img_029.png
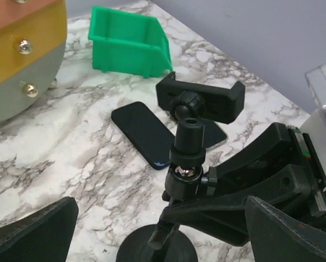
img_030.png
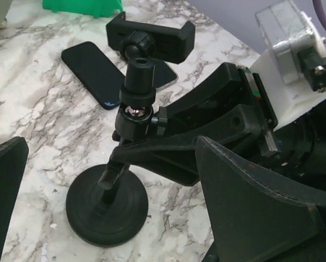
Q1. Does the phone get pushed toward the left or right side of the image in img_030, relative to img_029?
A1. Left.

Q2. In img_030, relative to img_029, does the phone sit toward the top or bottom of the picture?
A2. Top.

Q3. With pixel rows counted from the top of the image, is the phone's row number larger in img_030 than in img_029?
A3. No.

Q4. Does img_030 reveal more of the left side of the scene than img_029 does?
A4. No.

